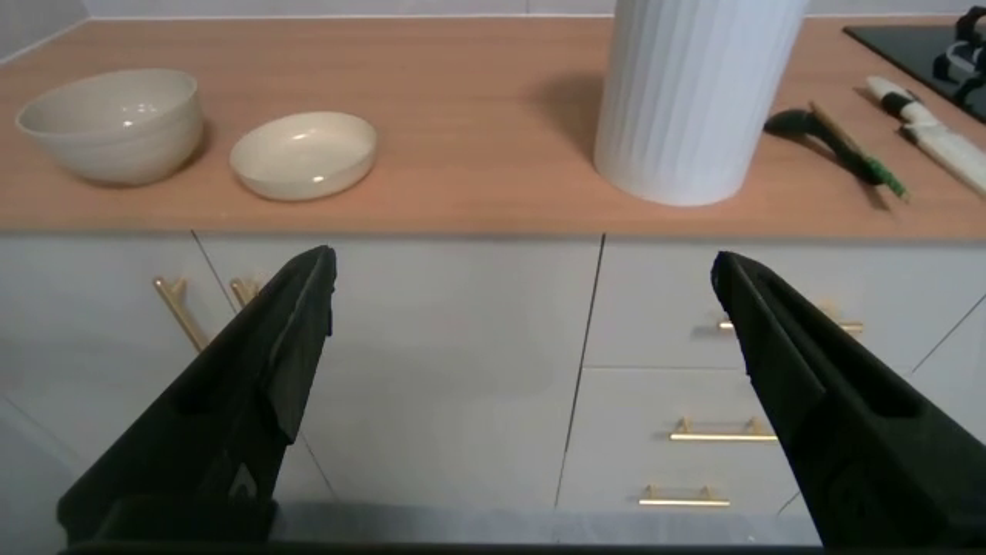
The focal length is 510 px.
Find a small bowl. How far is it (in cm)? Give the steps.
Pixel: (302, 156)
Edge pixels: (230, 156), (373, 156)
Size in the image = 373 - 230 = 143 px
Real size ~ 12.3 cm
Distance = focal length * real size / size in the image = 510 * 12.3 / 143 = 43.9 cm
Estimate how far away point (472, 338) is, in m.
0.52
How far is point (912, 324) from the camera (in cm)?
48.2
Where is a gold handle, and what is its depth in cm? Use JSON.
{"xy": [170, 290], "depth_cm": 47.5}
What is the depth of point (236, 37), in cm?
76.0
